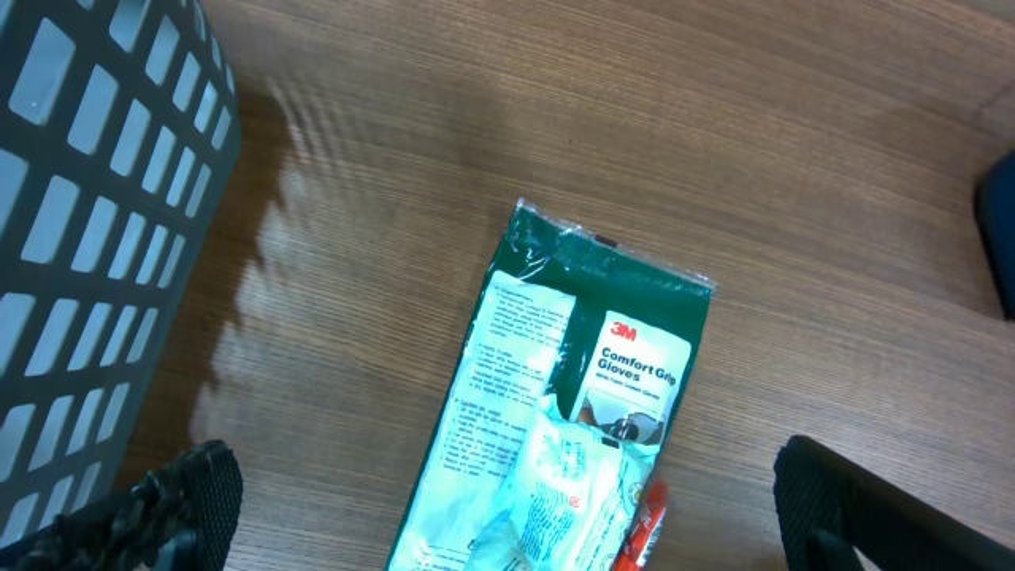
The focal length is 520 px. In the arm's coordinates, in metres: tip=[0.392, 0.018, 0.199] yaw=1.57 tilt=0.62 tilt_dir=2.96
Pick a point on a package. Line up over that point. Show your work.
Package: at (582, 335)
Where the gripper would land: (463, 398)
Offset right in the image ≈ 0.068 m
Offset up in the image ≈ 0.036 m
Image right, in the arm's axes = (cos(yaw), sin(yaw)) = (cos(1.57), sin(1.57)) = (0.001, 1.000)
Image up, in the arm's axes = (-sin(yaw), cos(yaw)) = (-1.000, 0.001)
Move = offset right × image right + offset up × image up = 0.068 × (0.001, 1.000) + 0.036 × (-1.000, 0.001) = (-0.036, 0.068) m
Target = tip + move = (0.392, 0.018) + (-0.036, 0.068) = (0.356, 0.086) m
Distance to move = √((-0.036)² + 0.068²) = 0.077 m
Lined up before the move (within 0.02 m)? 0.077 ≥ 0.02, so no
